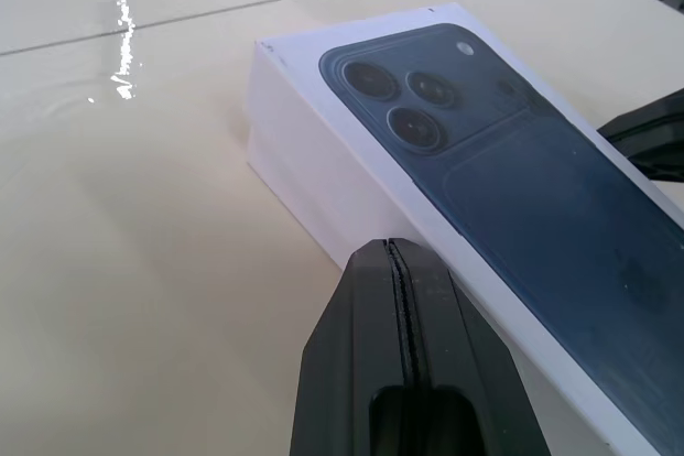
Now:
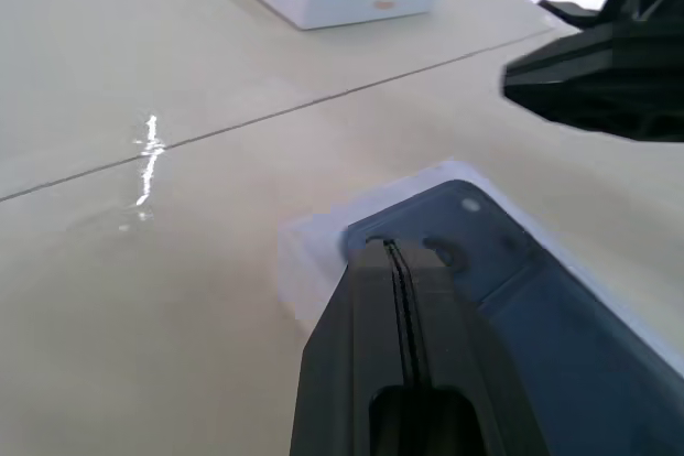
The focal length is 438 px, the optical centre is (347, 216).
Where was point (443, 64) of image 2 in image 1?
out of view
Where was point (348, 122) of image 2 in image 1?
[324, 16]
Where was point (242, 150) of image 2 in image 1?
[213, 35]
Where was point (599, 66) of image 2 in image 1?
moved
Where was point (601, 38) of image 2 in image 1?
moved
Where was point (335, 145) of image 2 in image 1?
hidden
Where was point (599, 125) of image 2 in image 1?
moved
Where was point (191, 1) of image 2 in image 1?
out of view
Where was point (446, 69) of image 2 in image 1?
out of view
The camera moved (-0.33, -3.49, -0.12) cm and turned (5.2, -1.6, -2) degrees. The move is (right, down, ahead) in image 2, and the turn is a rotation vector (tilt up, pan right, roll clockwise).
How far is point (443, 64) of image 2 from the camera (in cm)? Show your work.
Same point in image 1: out of view, so can't triangulate
Depth ≈ 34.2 cm
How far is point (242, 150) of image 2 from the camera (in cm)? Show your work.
Same point in image 1: (213, 35)
Lens distortion: small
With the camera's turn undone = (213, 35) rotated by (-5.2, 1.6, 2) degrees = (236, 77)
Disparity in y = 77 - 150 = -73 px
Pixels from centre = 77 - 216 = -139 px
Depth = (focal length · move down - pixels from centre · move ahead) / disparity = (438 · (-3.49) - (-139) · (-0.12)) / (-73) = (-1528.62 - 16.68) / (-73) = -1545.3 / (-73) = 21.2 cm
